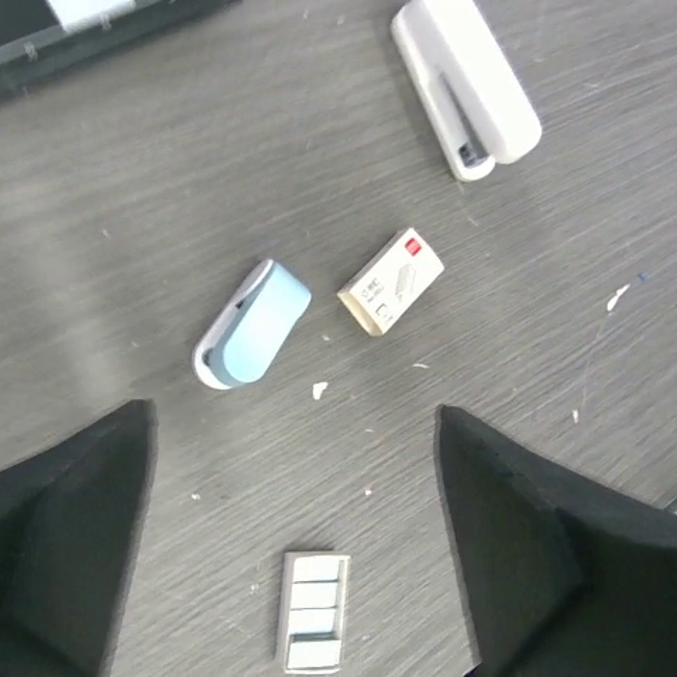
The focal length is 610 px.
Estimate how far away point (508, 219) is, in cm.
37.8
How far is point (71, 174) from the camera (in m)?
0.28
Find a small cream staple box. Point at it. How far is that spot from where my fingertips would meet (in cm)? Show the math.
Where the fingertips would meet: pixel (293, 415), depth ≈ 14.9 cm
Small cream staple box: pixel (397, 275), depth ≈ 32.4 cm
Ahead = object depth − fingertip depth = 32.4 − 14.9 = 17.5 cm
Right of the fingertips ≈ 5.2 cm
Down from the fingertips ≈ -5.3 cm
Straight-line distance = √(ahead² + right² + down²) = √(17.5² + 5.2² + (-5.3)²) = 19.0 cm
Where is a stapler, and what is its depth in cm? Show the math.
Location: (476, 102)
Edges: (422, 101), (505, 59)
Apparent span = √((505 − 422)² + (101 − 59)²) = 93 px
True span ≈ 4.9 cm
Distance = focal length × true span ÷ apparent span = 610 × 4.9 ÷ 93 = 32.1 cm
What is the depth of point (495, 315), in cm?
37.1
